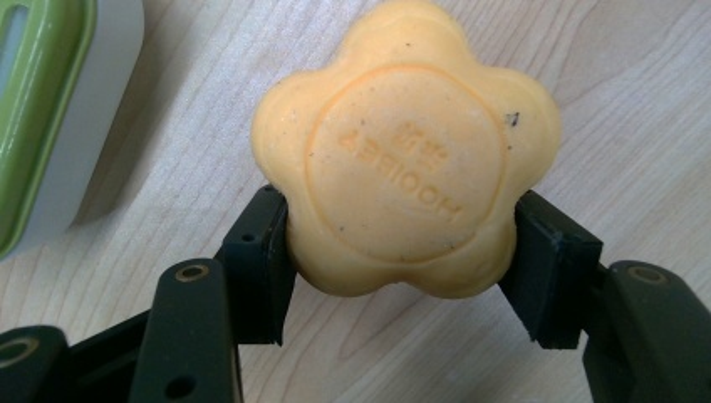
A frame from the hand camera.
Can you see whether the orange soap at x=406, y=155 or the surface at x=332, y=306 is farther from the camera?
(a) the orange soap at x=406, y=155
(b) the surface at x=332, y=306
b

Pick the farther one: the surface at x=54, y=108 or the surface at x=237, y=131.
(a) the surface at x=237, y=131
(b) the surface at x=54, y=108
a

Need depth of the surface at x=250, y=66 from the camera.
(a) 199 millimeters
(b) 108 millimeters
b

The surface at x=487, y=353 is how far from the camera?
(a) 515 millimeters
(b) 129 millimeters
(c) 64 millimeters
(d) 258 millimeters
b

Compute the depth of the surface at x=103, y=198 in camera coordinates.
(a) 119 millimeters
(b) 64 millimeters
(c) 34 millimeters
a

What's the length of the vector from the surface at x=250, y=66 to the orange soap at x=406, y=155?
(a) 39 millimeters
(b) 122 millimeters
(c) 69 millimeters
c

